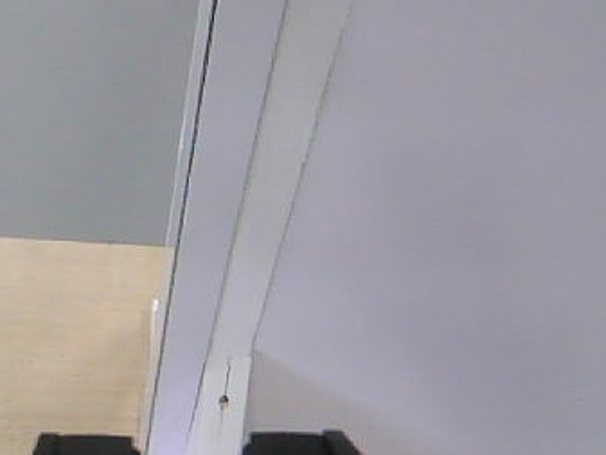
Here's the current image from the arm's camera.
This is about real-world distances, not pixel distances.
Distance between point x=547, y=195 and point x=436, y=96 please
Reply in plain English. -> Close to 10.9 cm.
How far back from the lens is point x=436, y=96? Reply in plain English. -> Its depth is about 46.6 cm.
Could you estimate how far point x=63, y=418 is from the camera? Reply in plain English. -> Estimated at 117.6 cm.
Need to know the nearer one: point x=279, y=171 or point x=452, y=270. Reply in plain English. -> Point x=279, y=171, I think.
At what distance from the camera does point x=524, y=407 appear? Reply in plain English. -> About 70.7 cm.
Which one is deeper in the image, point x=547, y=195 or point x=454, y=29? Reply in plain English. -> That's point x=547, y=195.
